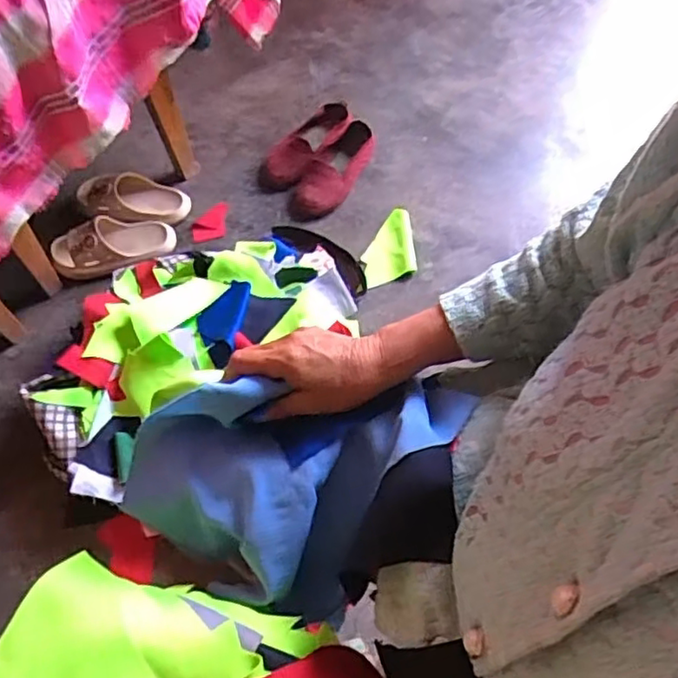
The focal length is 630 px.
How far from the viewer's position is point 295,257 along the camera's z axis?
1027 mm

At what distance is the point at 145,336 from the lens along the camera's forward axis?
98.2 centimetres

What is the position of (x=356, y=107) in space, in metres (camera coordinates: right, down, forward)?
(0.034, -0.463, 1.276)

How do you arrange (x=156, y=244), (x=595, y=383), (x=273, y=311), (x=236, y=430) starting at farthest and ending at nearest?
(x=156, y=244), (x=273, y=311), (x=236, y=430), (x=595, y=383)

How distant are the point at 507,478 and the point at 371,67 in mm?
1217

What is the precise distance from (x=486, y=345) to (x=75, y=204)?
0.959 meters

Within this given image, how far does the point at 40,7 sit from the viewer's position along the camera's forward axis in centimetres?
69.2

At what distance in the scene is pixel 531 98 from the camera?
1312mm

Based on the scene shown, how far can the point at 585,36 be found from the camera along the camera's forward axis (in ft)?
4.711

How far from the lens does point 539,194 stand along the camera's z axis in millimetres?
1176

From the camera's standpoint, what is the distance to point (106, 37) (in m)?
0.785

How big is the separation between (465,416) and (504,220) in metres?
0.761

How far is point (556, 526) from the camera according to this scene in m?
0.287

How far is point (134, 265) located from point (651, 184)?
2.951ft

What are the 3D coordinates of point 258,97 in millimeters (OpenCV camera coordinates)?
(-169, -504, 1325)

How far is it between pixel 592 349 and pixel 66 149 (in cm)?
74.1

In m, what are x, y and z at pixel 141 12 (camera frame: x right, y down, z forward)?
(-0.250, -0.414, 0.799)

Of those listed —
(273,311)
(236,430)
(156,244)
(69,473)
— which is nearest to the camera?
(236,430)

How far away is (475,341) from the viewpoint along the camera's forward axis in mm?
482

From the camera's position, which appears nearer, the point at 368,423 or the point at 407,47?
the point at 368,423

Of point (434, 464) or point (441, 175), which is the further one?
point (441, 175)

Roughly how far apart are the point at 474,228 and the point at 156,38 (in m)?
0.608

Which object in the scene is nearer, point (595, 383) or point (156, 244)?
point (595, 383)
